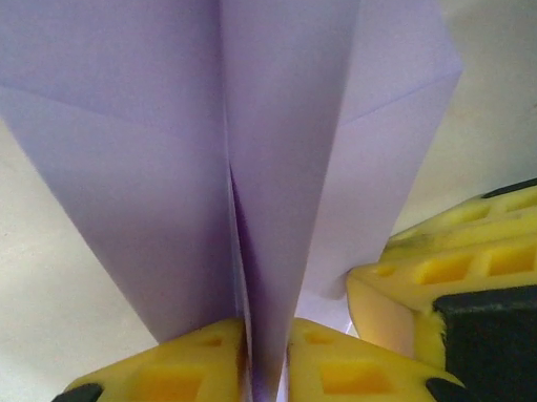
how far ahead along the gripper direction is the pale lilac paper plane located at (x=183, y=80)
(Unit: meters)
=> 0.018 m
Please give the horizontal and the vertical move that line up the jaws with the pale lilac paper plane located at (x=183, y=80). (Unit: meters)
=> 0.017 m to the left / 0.054 m up
